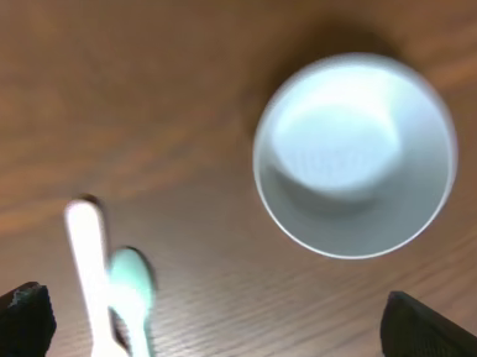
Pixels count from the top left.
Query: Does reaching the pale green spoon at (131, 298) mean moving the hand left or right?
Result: Left, that's it.
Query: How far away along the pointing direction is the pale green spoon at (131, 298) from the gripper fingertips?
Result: Roughly 15.8 centimeters.
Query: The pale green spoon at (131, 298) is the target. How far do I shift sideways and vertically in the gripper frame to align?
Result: The gripper should go 6.0 centimeters to the left and 13.5 centimeters down.
